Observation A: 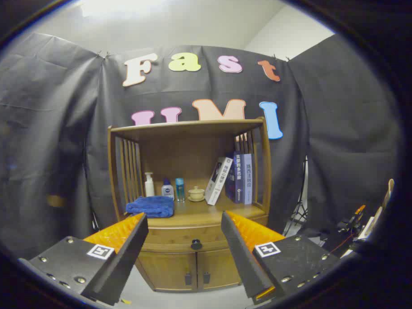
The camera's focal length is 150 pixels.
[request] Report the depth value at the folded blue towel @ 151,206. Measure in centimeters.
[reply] 48.3
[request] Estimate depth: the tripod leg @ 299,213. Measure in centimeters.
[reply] 109.5
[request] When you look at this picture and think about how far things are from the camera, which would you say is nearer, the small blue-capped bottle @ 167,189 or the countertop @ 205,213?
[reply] countertop
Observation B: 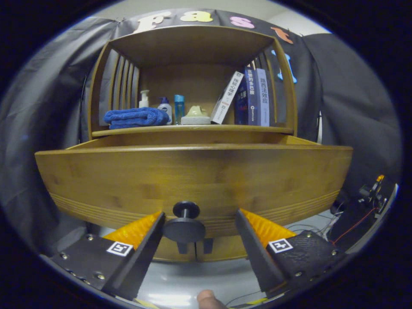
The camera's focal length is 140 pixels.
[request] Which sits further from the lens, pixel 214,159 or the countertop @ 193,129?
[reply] countertop @ 193,129
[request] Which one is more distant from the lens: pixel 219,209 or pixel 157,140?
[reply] pixel 157,140
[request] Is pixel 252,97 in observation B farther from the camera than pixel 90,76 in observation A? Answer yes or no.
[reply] no
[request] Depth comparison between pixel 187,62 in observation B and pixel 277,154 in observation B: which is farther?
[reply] pixel 187,62 in observation B
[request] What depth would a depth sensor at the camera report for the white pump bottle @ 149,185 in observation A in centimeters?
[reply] 68.4
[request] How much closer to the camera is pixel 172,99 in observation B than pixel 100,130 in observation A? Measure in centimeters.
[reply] 12.9
